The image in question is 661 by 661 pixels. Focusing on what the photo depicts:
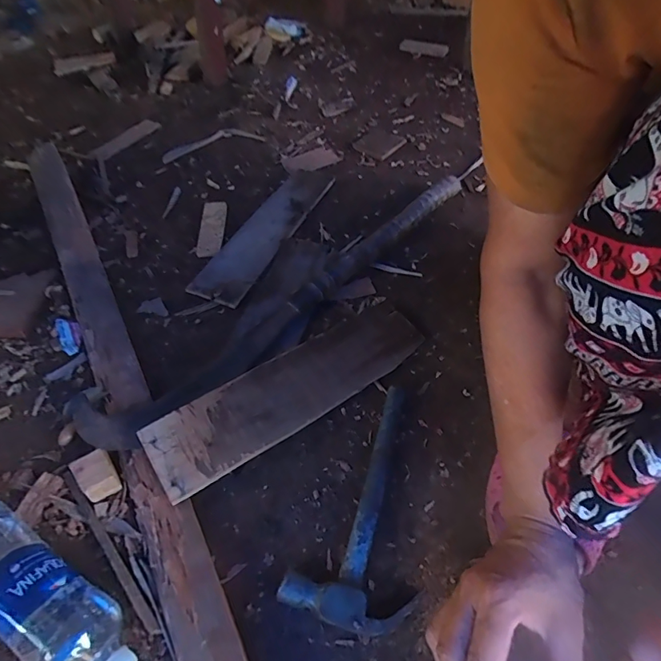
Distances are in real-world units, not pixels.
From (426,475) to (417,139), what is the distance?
670 mm

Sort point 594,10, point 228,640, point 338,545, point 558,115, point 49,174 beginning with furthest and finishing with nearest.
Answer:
point 49,174
point 338,545
point 228,640
point 558,115
point 594,10

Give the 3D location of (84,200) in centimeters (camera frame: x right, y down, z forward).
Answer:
(-42.1, -22.2, 75.6)

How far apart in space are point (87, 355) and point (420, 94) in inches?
33.89

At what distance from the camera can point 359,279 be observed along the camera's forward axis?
625 mm

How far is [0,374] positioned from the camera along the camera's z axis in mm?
540

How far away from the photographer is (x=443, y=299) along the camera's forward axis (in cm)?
60.7

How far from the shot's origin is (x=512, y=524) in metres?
0.340

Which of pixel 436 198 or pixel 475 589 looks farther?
pixel 436 198

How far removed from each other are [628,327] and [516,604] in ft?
0.645

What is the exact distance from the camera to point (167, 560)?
0.394m

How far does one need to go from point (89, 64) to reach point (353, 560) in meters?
1.366

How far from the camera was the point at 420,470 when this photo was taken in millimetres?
460

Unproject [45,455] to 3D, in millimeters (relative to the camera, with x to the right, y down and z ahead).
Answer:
(-307, 135, 475)

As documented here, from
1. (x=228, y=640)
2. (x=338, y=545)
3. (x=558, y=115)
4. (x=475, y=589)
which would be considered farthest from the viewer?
(x=338, y=545)

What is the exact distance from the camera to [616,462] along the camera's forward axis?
215 mm

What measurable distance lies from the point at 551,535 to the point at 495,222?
9.05 inches

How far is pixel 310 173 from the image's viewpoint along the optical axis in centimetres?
79.9

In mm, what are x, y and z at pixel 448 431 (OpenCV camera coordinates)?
(131, 112, 488)

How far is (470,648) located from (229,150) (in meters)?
0.854

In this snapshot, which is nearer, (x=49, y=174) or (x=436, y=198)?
(x=436, y=198)

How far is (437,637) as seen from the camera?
29.9 centimetres
